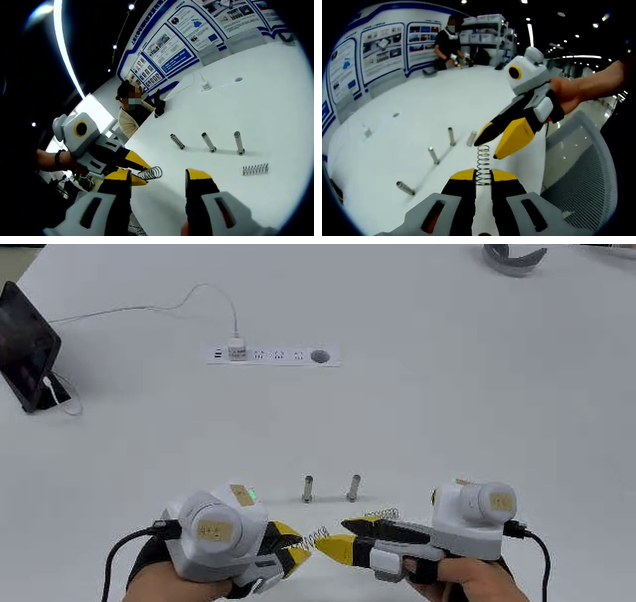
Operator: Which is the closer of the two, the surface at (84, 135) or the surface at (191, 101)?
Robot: surface at (84, 135)
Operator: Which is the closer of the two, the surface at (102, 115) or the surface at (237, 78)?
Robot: surface at (237, 78)
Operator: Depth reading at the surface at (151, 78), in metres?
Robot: 3.22
